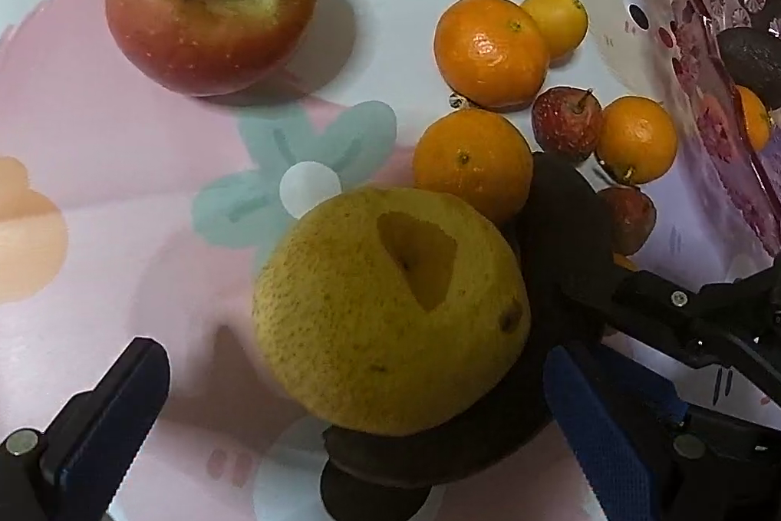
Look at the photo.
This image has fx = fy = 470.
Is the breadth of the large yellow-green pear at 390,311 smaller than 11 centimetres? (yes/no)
Yes
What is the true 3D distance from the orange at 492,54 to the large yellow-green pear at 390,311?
103 millimetres
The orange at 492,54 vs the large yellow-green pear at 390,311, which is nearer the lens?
The large yellow-green pear
